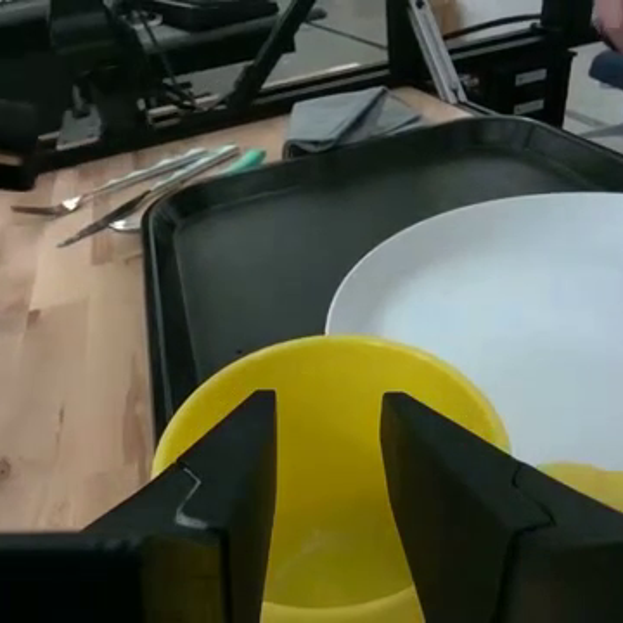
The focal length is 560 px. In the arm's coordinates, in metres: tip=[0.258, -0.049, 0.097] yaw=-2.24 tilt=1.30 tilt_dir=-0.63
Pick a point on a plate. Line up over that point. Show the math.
Plate: pixel (622, 308)
Where the gripper would land: below the image
Gap right in the image: about 0.158 m
Gap up in the image: about 0.166 m
Image right, in the arm's axes = (cos(yaw), sin(yaw)) = (cos(-2.24), sin(-2.24)) = (-0.620, -0.784)
Image up, in the arm's axes = (-sin(yaw), cos(yaw)) = (0.784, -0.620)
Move = gap right * image right + gap up * image up = 0.158 * (-0.620, -0.784) + 0.166 * (0.784, -0.620) = (0.032, -0.227) m
Target = tip + move = (0.258, -0.049) + (0.032, -0.227) = (0.290, -0.276) m
Distance to move = sqrt(0.032^2 + (-0.227)^2) = 0.229 m
Lined up before moving (within 0.02 m)? 0.229 >= 0.02, so no
